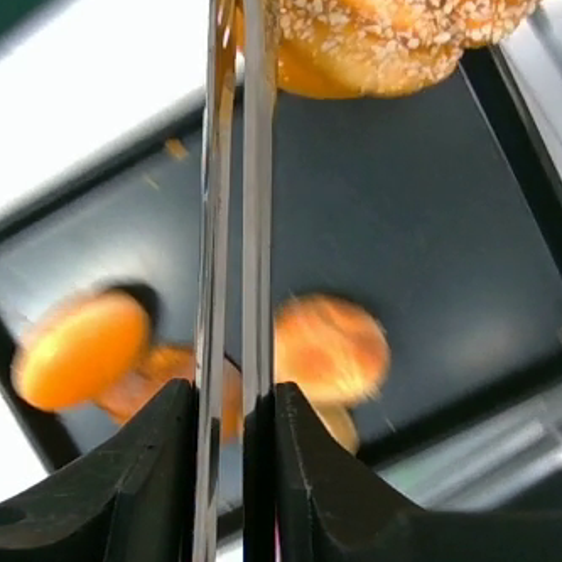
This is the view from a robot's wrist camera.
> Which way should the wrist camera pan, left or right, to bring the round bun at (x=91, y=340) to the middle of the image?
Left.
> To move the round bun toward the middle of the image, do I slide it right or left?
Right.
